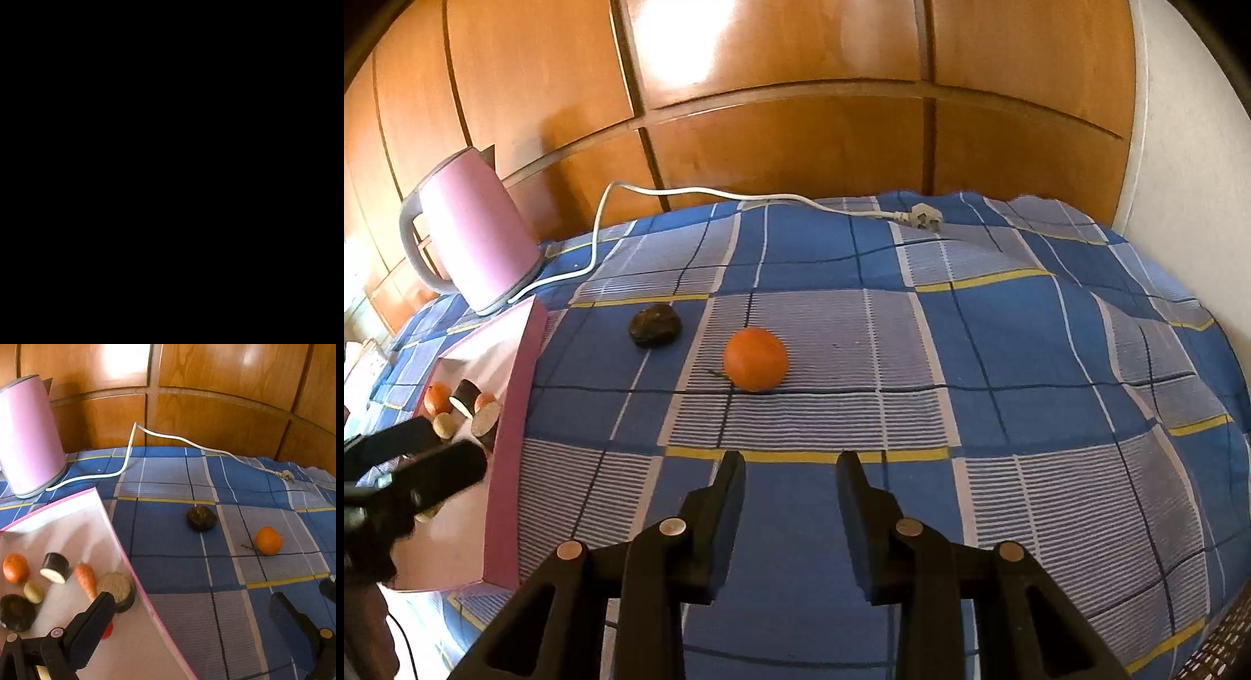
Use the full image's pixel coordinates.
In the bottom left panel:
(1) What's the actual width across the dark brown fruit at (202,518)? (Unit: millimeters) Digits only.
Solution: 42
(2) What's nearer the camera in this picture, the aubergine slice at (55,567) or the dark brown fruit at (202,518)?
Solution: aubergine slice
